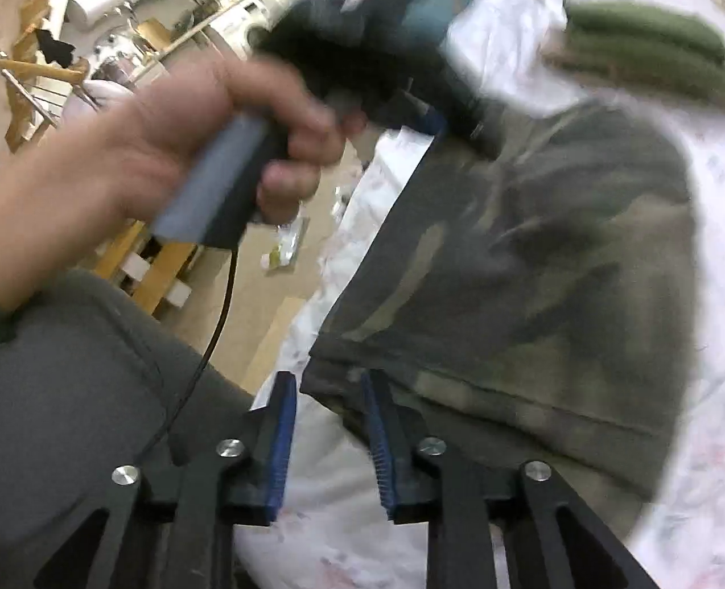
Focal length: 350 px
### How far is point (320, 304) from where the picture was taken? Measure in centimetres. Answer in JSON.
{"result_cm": 35.6}

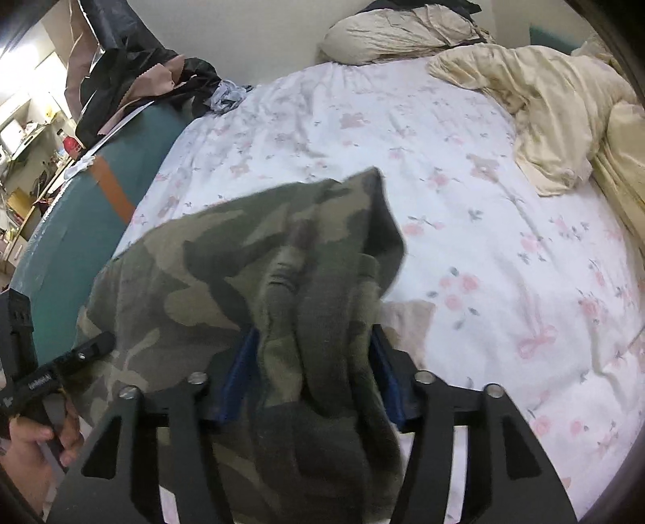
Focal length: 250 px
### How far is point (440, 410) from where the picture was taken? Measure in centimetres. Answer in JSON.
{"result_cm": 5.8}

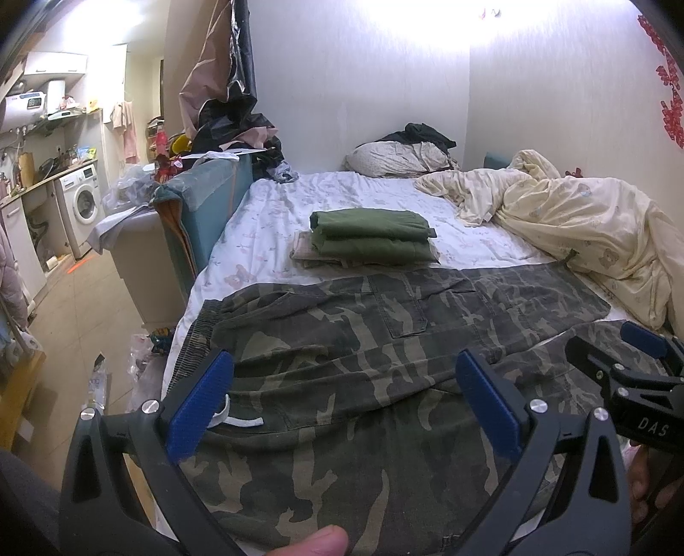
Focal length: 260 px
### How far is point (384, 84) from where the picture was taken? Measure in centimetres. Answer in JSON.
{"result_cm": 133.4}

